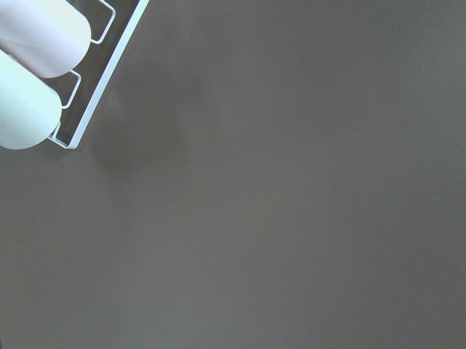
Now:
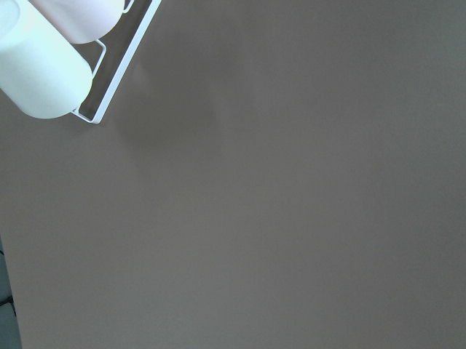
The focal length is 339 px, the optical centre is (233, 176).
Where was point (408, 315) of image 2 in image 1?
[376, 331]
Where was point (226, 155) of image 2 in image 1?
[197, 177]
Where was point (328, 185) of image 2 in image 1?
[295, 204]
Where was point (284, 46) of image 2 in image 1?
[250, 73]
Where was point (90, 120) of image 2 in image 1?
[67, 145]
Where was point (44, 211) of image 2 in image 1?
[23, 233]
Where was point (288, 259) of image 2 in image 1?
[259, 278]
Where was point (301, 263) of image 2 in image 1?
[271, 281]
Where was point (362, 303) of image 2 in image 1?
[331, 320]
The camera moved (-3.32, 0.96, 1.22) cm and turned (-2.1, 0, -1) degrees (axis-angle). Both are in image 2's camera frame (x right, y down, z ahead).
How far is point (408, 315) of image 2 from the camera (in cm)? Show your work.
Match in image 1: (376, 331)
Lens distortion: small
With the camera's turn undone = (376, 331) rotated by (2.1, 0, 1) degrees = (371, 319)
Disparity in x = 371 - 408 = -37 px
Pixels from centre = 371 - 233 = 138 px
Depth = (focal length × move right - pixels from centre × move ahead) / disparity = (339 × (-3.32) - 138 × 1.22) / (-37) = (-1125.48 - 168.36) / (-37) = -1293.84 / (-37) = 35.0 cm
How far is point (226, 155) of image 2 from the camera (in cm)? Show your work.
Match in image 1: (197, 177)
Lens distortion: small
With the camera's turn undone = (197, 177) rotated by (2.1, 0, 1) degrees = (197, 164)
Disparity in x = 197 - 226 = -29 px
Pixels from centre = 197 - 233 = -36 px
Depth = (focal length × move right - pixels from centre × move ahead) / disparity = (339 × (-3.32) - (-36) × 1.22) / (-29) = (-1125.48 - (-43.92)) / (-29) = -1081.56 / (-29) = 37.3 cm
